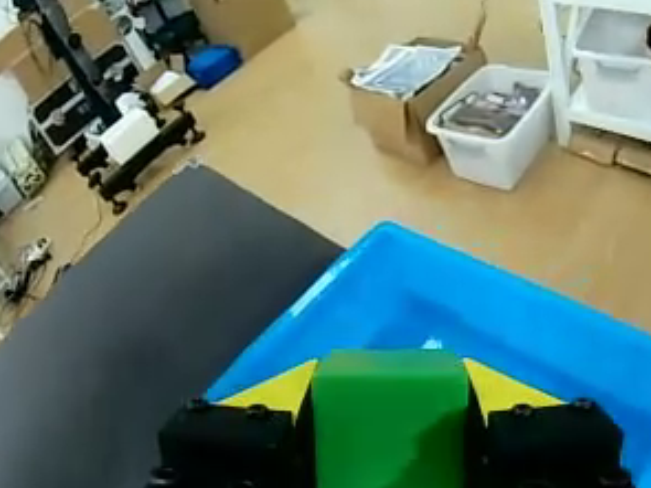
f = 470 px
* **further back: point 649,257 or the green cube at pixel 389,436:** point 649,257
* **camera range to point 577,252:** 108.7 centimetres
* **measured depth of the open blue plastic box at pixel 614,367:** 20.5 centimetres
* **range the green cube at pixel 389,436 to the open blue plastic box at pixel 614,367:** 17.3 centimetres
